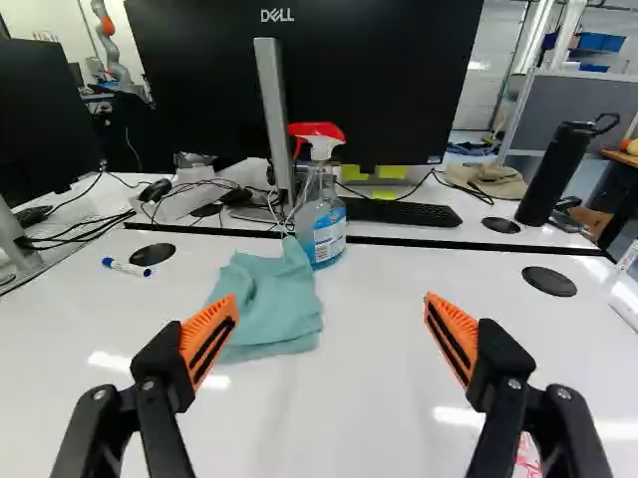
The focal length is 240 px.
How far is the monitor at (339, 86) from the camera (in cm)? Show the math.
True span ≈ 69.3 cm
Edge pixels: (150, 86), (462, 86)
Span in pixels = 462 - 150 = 312 px
Distance from the camera = focal length × true span / span in pixels = 240 × 69.3 / 312 = 53.3 cm
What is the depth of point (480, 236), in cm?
58.7
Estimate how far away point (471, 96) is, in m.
4.43
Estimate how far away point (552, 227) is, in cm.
61.9
